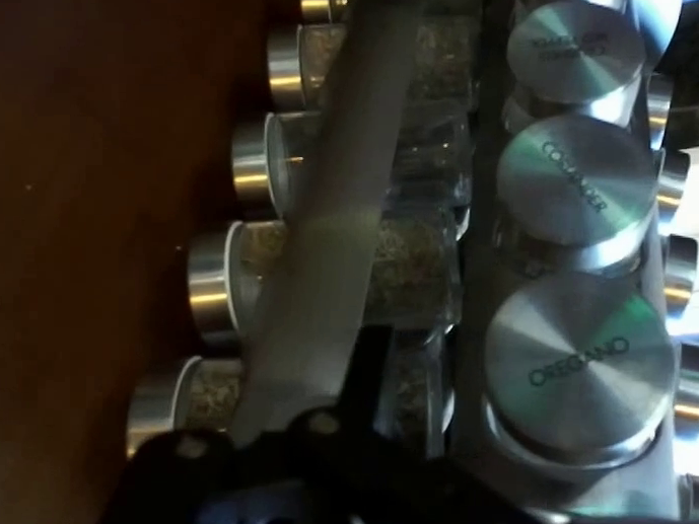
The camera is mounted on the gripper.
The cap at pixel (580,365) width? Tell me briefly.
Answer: About 0.047 m, judging by the image.
